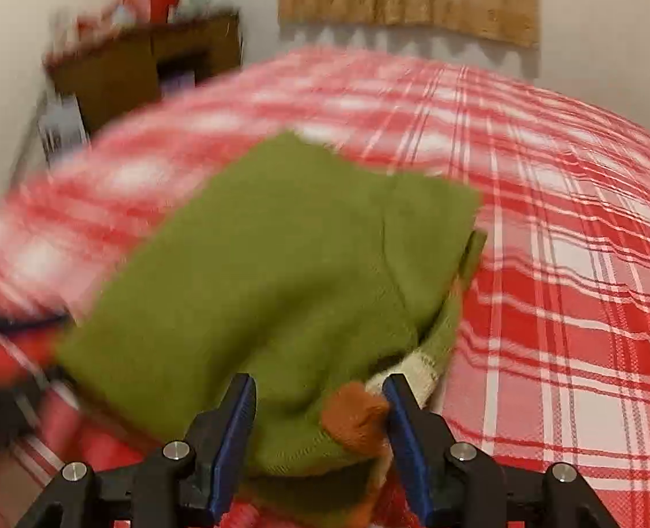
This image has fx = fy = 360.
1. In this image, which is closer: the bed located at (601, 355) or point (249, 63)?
Should be the bed located at (601, 355).
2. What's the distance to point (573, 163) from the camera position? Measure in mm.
That's 428 mm.
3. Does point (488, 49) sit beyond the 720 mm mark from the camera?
yes
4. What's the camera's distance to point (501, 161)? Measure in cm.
Roughly 39.8 cm.
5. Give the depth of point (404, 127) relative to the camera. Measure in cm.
The depth is 46.2 cm.
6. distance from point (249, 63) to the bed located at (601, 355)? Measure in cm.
Roughly 252.6 cm in a straight line.
